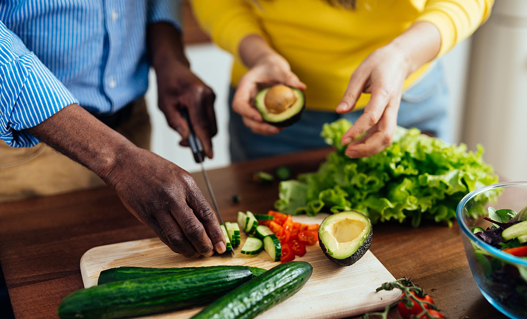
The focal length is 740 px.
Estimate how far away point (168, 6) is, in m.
1.240
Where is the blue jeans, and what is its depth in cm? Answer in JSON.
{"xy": [311, 122], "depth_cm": 129.1}
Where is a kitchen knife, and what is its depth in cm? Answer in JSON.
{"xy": [200, 160], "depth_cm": 109.5}
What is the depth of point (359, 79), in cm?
100.7
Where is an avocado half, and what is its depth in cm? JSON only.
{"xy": [345, 236], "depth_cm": 95.7}
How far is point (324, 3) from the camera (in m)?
1.166
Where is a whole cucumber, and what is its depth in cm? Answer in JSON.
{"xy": [156, 272], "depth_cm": 91.8}
